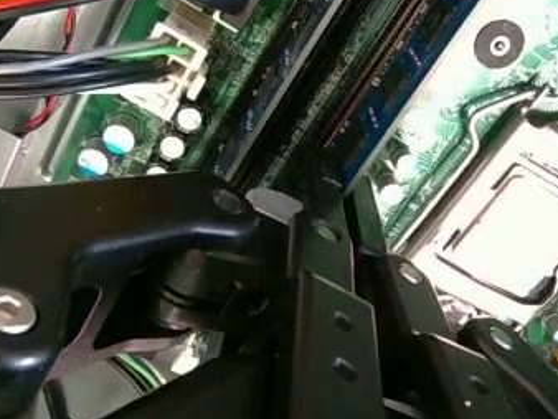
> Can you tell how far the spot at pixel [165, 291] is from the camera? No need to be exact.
approx. 0.11 m
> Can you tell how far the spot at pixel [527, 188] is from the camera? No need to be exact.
approx. 0.17 m
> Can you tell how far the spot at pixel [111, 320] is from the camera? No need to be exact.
approx. 0.11 m
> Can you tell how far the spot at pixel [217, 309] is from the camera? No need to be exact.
approx. 0.11 m
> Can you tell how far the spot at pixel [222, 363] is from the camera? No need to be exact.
approx. 0.09 m
